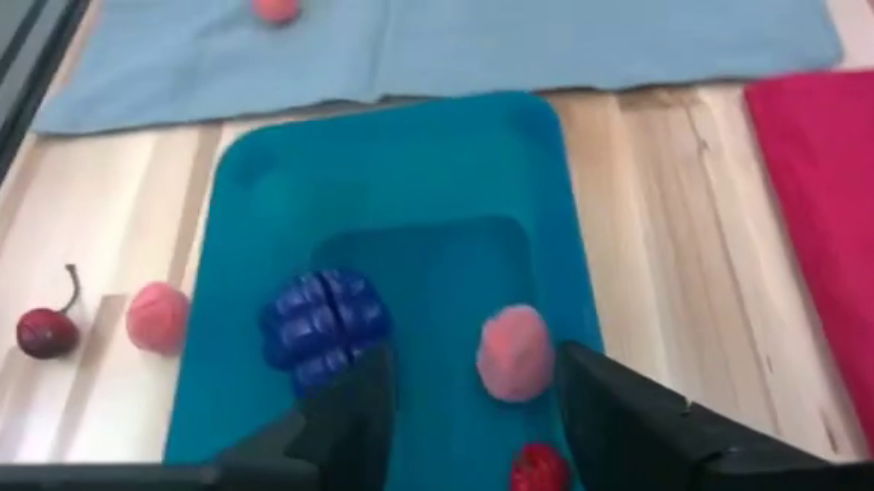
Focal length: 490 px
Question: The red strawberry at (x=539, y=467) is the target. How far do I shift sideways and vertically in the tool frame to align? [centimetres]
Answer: 2.7 right, 6.5 down

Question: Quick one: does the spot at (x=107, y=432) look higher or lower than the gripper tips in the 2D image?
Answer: lower

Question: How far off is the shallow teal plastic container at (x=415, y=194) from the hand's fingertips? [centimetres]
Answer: 12.1

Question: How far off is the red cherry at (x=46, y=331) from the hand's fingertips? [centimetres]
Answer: 22.0

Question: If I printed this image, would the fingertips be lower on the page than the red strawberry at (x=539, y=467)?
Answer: no

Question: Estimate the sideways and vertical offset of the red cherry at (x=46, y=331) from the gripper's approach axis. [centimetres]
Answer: 18.7 left, 4.7 down

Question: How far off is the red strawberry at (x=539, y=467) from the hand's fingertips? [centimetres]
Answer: 8.0

